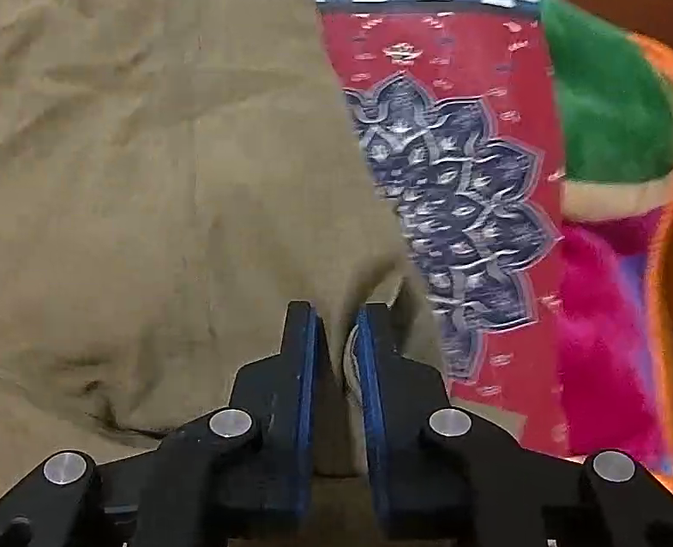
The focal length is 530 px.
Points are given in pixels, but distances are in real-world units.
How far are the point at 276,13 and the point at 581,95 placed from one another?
0.140 m

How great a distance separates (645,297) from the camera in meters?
0.258

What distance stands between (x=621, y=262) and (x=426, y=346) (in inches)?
6.63

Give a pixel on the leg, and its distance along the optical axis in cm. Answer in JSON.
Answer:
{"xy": [345, 275], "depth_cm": 13.1}

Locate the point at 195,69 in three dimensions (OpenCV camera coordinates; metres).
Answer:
(-0.053, -0.075, 0.182)

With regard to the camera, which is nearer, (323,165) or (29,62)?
(323,165)

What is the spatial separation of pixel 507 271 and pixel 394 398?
0.118 metres

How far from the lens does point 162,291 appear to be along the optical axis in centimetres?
13.8

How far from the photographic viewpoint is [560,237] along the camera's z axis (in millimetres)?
197

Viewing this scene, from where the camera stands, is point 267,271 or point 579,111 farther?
point 579,111

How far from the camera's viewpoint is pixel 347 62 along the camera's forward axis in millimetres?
213

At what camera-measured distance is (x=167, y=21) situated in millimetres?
189

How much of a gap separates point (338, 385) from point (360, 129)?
0.121m

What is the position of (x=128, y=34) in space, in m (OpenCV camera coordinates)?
(-0.085, -0.095, 0.186)

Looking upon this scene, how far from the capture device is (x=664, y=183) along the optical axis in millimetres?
229

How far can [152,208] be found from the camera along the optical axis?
152 mm

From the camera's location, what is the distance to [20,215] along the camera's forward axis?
15.2 centimetres

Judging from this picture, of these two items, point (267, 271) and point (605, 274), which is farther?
point (605, 274)
